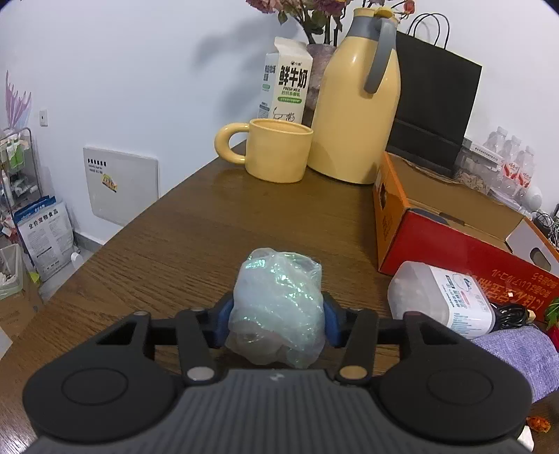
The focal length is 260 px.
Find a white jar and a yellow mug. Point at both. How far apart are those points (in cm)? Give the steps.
White jar: at (444, 304), depth ~ 14.8 cm
Yellow mug: at (275, 149), depth ~ 34.2 cm
Difference in the image plane ~ 19.9 cm
Depth difference = 34.2 - 14.8 = 19.4 cm
Straight-line distance = sqrt(difference in the image plane**2 + depth difference**2) = sqrt(19.9**2 + 19.4**2) = 27.8 cm
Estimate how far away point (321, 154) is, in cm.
41.6
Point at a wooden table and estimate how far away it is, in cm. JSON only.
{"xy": [196, 244], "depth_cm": 23.1}
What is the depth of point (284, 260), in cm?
13.4
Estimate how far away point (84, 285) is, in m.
0.162
